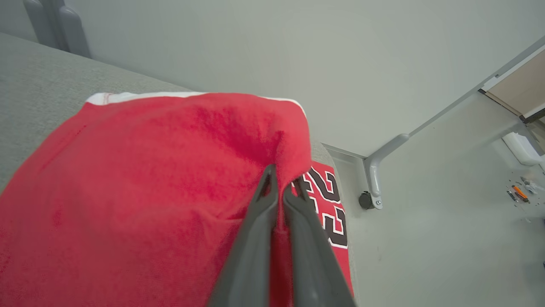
What's the distance from my viewpoint to the surface at (41, 134) (m)? Tell me briefly.
=> It's roughly 0.165 metres from the lens.
Straight-line distance, the surface at (44, 111) to the surface at (63, 15) (m)? Tell me briefly.
=> I'd say 0.358 metres.
Can you tell how far the surface at (63, 15) is from the camera (m)? Tell me briefly.
=> About 0.374 metres from the camera.
At what distance from the camera does the surface at (44, 111) appear (m)? Tell me briefly.
=> 0.176 metres, roughly.
